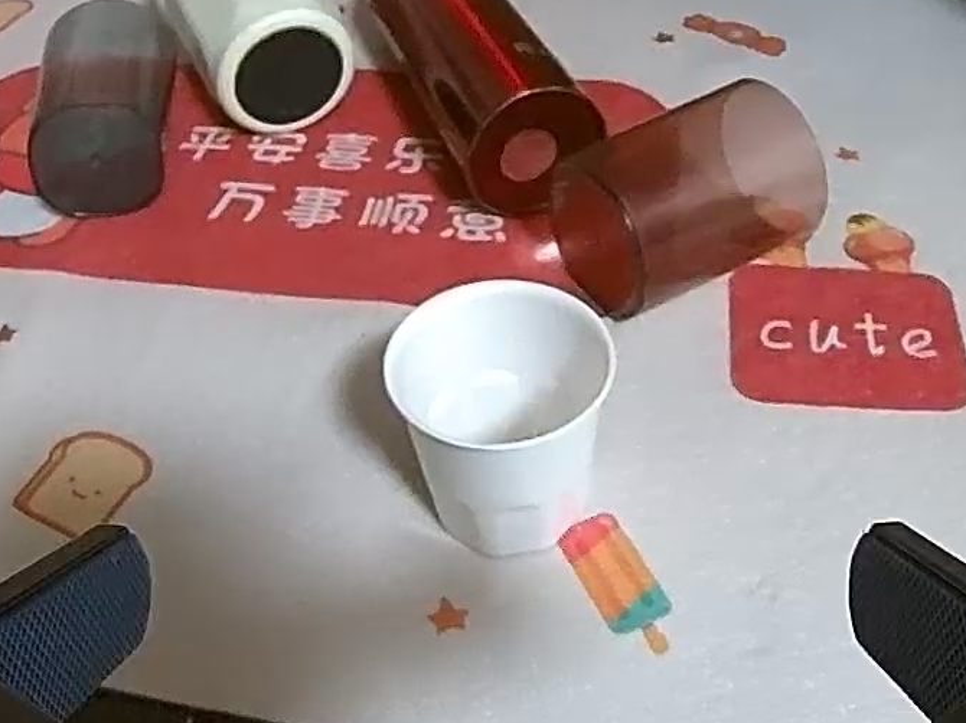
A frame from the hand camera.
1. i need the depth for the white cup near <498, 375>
343 mm.
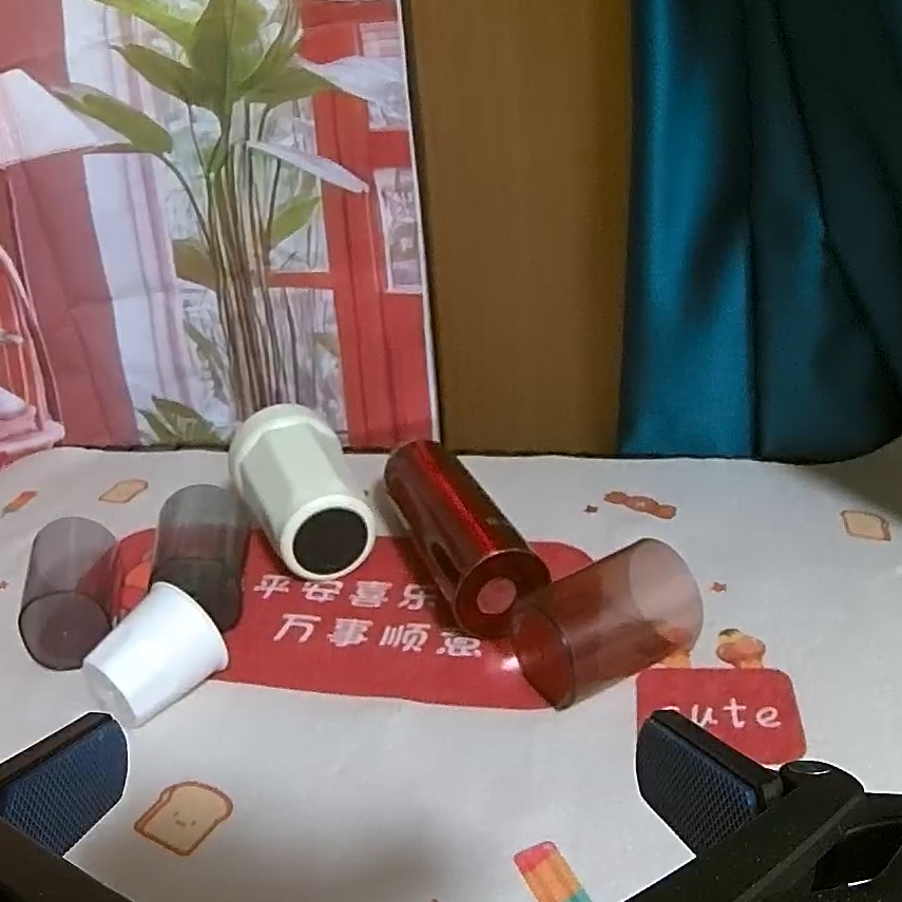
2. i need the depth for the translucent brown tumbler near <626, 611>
405 mm.
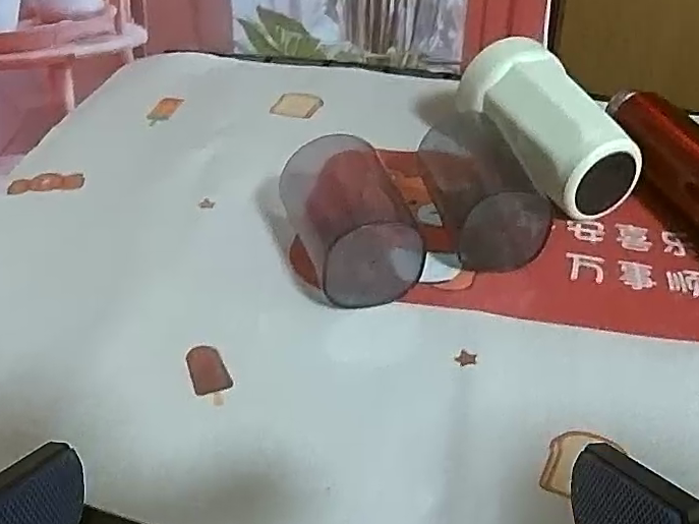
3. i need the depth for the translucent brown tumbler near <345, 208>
428 mm.
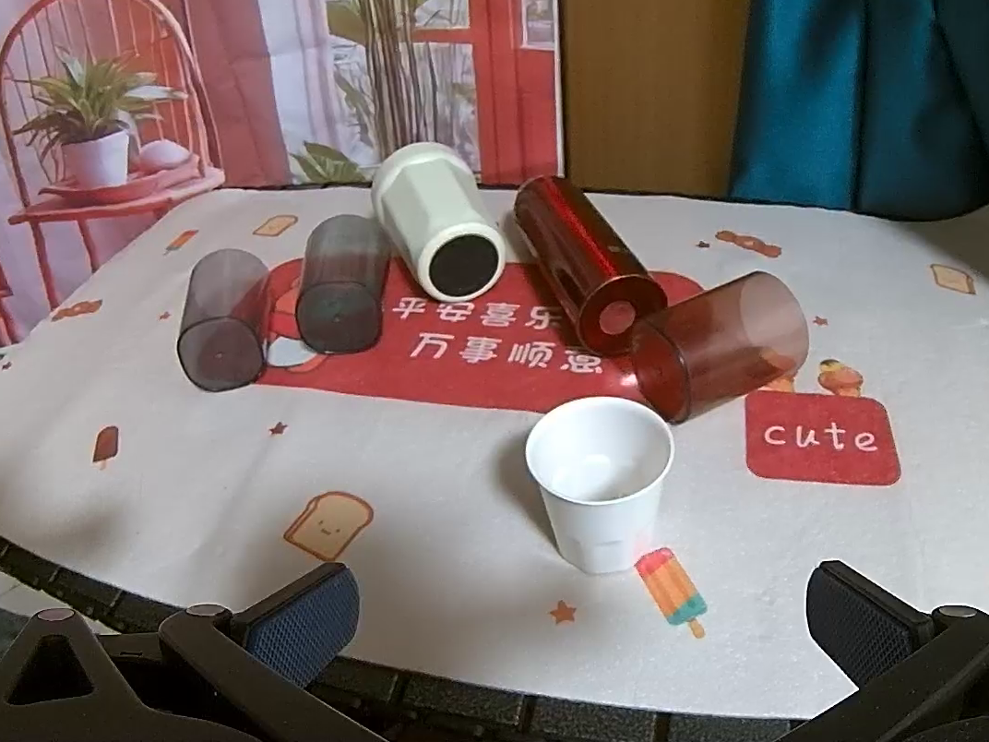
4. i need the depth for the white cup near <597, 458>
342 mm.
